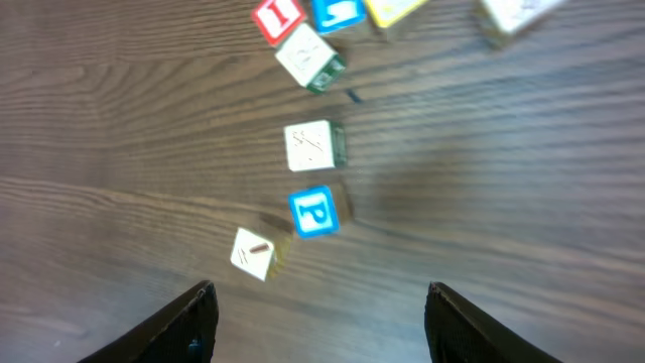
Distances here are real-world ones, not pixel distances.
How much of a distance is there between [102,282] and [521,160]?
410 mm

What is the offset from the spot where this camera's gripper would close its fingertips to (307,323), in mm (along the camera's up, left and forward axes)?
(-80, 9, 168)

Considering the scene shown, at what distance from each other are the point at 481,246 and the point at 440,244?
25 millimetres

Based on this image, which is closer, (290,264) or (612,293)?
(612,293)

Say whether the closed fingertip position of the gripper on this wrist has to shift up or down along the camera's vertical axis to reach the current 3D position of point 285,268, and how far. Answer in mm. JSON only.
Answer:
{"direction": "down", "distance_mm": 37}

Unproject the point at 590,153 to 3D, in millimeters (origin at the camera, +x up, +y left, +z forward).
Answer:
(15, -155, 185)

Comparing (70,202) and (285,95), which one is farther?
(70,202)

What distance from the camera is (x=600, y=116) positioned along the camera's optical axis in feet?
0.596

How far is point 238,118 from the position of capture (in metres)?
0.269

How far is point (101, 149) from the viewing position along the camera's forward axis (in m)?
0.333

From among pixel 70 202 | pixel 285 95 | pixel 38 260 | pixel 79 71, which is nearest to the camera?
pixel 285 95

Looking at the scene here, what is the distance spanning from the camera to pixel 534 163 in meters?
0.195

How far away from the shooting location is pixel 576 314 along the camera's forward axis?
19.4 cm

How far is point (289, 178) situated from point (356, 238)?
0.225ft

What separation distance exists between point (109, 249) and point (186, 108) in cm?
18.1

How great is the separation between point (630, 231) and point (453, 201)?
0.094 metres

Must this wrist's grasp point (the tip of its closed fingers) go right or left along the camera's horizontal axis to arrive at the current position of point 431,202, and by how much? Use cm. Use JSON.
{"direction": "right", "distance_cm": 7.6}

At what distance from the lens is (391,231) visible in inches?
9.09

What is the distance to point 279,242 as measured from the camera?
0.247 m

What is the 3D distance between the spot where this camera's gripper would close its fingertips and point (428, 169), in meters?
0.149

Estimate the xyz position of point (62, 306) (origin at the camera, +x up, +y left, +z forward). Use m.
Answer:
(-0.148, 0.303, 0.382)

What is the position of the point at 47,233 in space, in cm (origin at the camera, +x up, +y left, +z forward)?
(-6.2, 31.8, 37.9)

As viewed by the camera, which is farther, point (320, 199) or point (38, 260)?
point (38, 260)

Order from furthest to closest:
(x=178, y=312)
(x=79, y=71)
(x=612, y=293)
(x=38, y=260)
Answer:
(x=38, y=260), (x=79, y=71), (x=612, y=293), (x=178, y=312)

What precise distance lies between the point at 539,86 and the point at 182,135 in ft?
0.893

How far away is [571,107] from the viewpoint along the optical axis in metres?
0.186

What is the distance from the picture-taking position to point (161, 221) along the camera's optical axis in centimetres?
31.1
